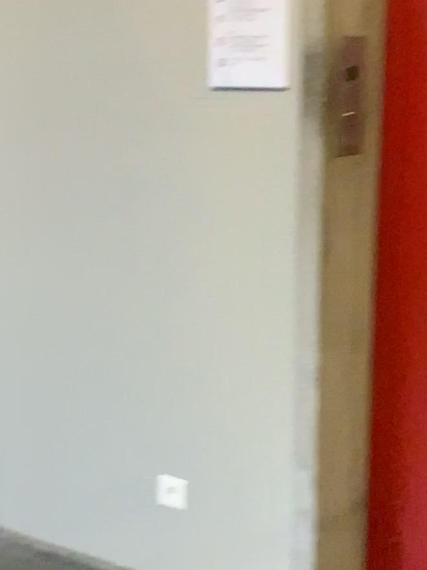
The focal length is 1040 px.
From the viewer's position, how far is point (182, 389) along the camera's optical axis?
2.73m

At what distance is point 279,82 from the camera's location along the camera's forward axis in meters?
2.40

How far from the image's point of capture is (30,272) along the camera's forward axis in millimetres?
2970

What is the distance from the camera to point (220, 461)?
2.70 meters

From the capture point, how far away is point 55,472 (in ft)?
10.0

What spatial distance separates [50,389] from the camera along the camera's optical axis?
9.87 feet

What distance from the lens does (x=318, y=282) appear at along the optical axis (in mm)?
2459

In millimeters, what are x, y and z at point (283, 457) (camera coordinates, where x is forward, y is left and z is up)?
(2564, -176, -430)

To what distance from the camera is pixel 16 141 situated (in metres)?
2.92

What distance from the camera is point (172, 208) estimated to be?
8.68 ft
